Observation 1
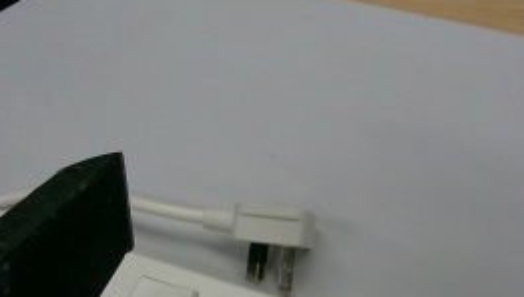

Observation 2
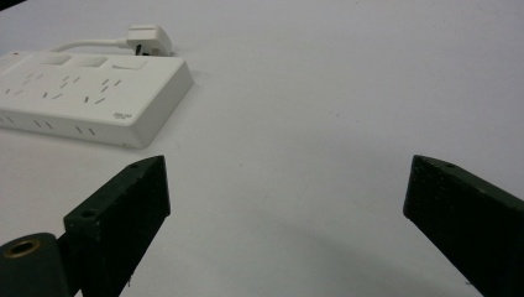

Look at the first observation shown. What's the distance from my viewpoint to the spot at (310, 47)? 12.9 inches.
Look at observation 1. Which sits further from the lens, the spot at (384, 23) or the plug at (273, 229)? The spot at (384, 23).
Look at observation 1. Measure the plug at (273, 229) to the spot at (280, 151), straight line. 3.2 inches.
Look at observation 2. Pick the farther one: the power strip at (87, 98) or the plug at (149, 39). The plug.
